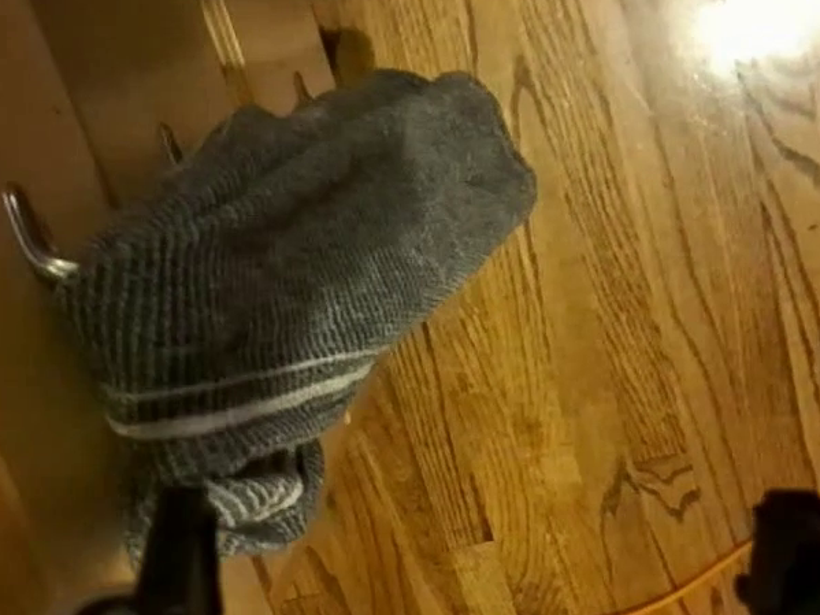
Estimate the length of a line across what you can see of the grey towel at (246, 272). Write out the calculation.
Physical size ~ 9.3 cm
Edge pixels: (147, 202), (373, 361)
Size in pixels = sqrt((373 - 147)**2 + (361 - 202)**2) = 276 px
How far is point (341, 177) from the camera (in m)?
0.39
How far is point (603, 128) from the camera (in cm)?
97.9
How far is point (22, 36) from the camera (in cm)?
30.4
